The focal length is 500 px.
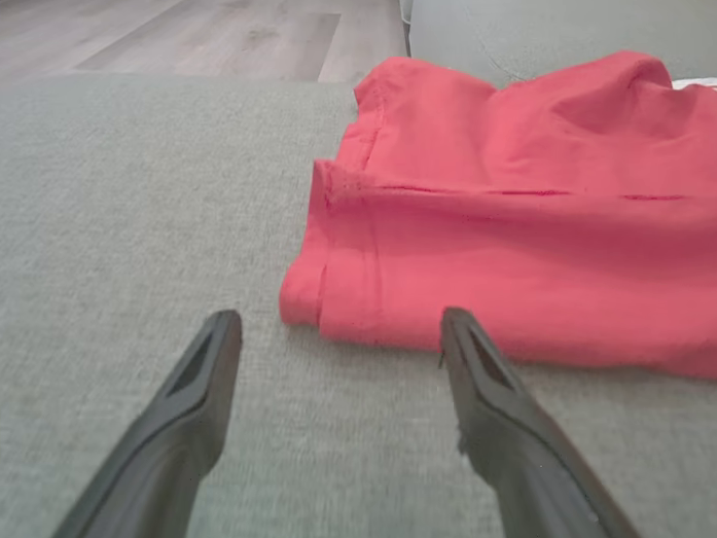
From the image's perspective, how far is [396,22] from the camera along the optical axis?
2.124 m

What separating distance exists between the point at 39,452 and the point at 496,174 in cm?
21.1

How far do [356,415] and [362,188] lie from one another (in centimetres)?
8.3

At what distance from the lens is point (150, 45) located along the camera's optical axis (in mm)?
1668

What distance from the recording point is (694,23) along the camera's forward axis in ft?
2.203

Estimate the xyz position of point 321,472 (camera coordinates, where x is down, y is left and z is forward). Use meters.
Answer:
(0.054, 0.010, 0.131)

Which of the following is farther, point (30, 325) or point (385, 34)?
point (385, 34)

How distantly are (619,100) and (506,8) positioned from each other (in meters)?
0.537

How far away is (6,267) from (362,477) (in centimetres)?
15.6

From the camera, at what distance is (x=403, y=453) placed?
13.7 cm

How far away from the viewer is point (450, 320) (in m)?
0.105

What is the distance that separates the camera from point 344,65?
1613 mm

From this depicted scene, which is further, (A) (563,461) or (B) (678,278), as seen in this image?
(B) (678,278)

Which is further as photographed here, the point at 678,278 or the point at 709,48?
the point at 709,48

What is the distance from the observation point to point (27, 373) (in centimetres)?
14.9

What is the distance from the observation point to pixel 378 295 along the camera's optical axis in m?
0.162

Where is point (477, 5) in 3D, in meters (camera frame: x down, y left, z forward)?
(-0.405, -0.182, 0.788)

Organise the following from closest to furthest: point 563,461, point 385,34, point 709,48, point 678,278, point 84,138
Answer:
point 563,461, point 678,278, point 84,138, point 709,48, point 385,34

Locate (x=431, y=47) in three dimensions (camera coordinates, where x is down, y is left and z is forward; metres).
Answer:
(-0.404, -0.132, 0.935)

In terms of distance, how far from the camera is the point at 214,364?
0.286 feet

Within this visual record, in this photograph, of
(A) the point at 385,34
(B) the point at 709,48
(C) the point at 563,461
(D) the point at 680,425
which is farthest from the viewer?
(A) the point at 385,34

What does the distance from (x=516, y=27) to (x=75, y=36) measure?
165.6 cm

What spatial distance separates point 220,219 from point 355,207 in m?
0.062
